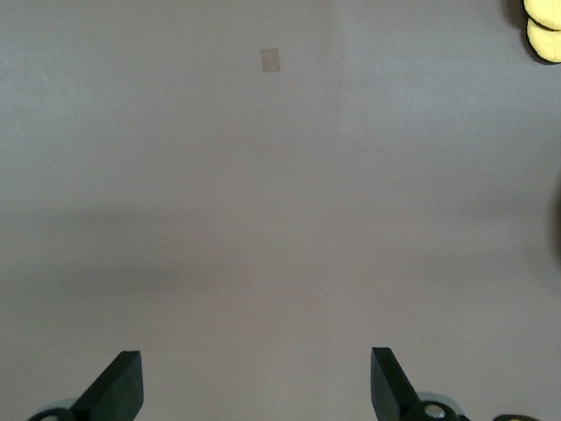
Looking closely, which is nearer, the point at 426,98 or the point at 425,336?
the point at 426,98

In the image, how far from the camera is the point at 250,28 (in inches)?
19.80

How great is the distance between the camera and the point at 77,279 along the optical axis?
550mm

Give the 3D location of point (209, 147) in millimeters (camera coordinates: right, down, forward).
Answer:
(-96, -85, 526)

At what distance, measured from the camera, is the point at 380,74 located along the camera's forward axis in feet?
1.715

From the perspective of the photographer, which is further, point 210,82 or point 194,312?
point 194,312

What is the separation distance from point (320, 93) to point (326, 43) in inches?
2.55

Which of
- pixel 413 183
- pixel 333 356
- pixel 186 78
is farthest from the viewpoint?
pixel 333 356

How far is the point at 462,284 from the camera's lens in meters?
0.585

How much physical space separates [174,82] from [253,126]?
0.118 metres

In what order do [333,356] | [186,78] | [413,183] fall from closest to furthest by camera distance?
[186,78], [413,183], [333,356]

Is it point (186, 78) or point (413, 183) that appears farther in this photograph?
point (413, 183)

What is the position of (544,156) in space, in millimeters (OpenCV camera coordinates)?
(384, -79, 557)

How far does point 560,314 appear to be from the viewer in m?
0.604

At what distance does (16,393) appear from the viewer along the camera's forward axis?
1.886 ft

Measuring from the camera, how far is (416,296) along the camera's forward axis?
0.584 meters

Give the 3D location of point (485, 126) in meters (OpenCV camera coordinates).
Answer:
(0.291, -0.119, 0.544)

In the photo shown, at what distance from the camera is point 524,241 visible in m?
0.578

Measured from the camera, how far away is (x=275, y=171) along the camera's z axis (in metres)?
0.537

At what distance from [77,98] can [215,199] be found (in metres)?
0.222

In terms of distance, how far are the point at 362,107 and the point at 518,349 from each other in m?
0.459

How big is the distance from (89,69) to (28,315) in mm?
357

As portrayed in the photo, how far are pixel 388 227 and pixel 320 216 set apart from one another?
0.102m
